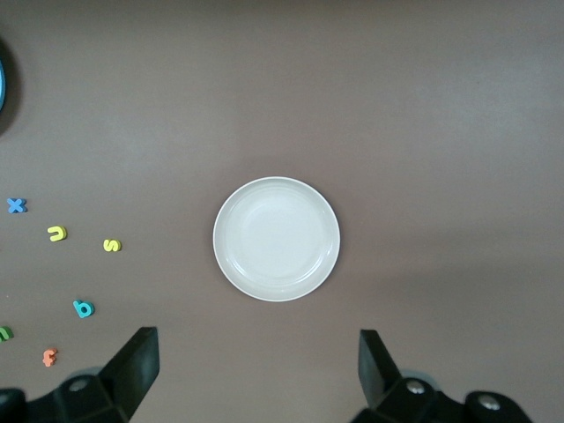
Q: The beige plate @ column 277, row 239 to point column 73, row 316, how far? Roughly is fine. Use a full sentence.
A: Taking depth into account, the beige plate @ column 277, row 239 and point column 73, row 316 are 0.38 meters apart.
Q: what is distance of point column 376, row 66 to the camera
Roughly is fine. Use a full sentence.
A: Relative to the camera, point column 376, row 66 sits at a depth of 0.52 meters.
Q: Range to point column 125, row 170? Roughly is fine. Use a full sentence.
A: In this image, the depth of point column 125, row 170 is roughly 0.55 meters.
